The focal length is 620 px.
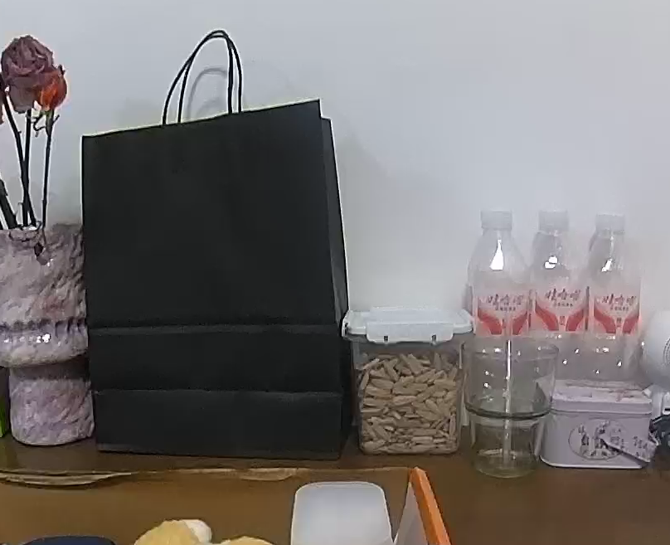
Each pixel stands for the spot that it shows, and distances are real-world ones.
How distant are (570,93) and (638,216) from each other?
0.15 m

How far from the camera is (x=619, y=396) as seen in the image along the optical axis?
0.53m

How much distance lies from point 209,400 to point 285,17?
1.420 ft

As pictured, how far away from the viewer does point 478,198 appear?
0.66 m

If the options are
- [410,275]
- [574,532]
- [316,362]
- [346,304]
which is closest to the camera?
[574,532]

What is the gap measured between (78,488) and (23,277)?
0.32 meters

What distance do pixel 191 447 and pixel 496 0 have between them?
0.59 m

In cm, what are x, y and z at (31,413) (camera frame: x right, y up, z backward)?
(-33.5, -14.9, -61.2)

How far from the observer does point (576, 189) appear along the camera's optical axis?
642 millimetres

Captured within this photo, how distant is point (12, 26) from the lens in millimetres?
705

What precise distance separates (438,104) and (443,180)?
3.32 inches

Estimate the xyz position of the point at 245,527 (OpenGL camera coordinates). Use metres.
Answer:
(-0.051, -0.151, -0.342)

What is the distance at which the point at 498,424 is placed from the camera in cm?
53.3

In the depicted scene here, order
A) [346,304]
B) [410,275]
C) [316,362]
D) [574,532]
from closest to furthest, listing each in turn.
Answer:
[574,532]
[316,362]
[346,304]
[410,275]

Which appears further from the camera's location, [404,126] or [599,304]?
[404,126]

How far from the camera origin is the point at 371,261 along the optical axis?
0.67 metres

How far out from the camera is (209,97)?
26.87 inches

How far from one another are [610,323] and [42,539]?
553mm

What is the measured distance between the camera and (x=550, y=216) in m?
0.62

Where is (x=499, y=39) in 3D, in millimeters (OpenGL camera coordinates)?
(189, 264, -641)

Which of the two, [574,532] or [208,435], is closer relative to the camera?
[574,532]

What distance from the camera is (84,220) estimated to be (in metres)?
0.59

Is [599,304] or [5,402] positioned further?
[5,402]
